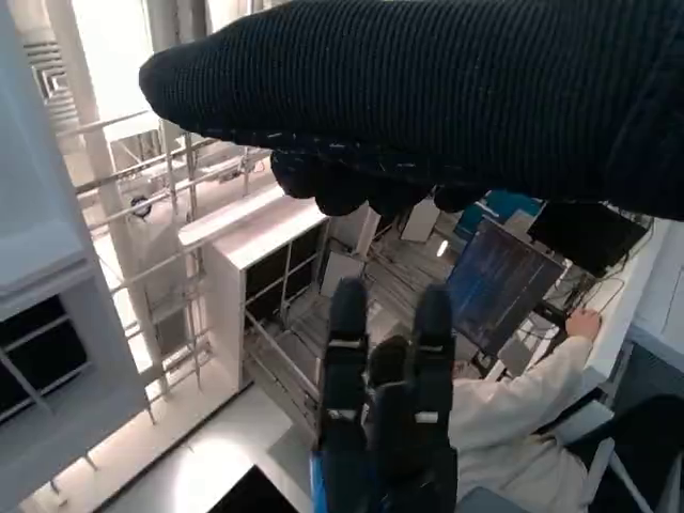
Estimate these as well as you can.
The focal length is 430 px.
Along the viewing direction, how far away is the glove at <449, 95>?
6 cm

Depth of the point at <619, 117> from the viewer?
5 cm

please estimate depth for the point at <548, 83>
6 cm

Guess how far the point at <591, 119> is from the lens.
5 cm

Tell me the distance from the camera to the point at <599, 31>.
5 cm

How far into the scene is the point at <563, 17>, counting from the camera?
5 cm

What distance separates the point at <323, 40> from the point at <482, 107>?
3 cm

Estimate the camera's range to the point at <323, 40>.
7 cm

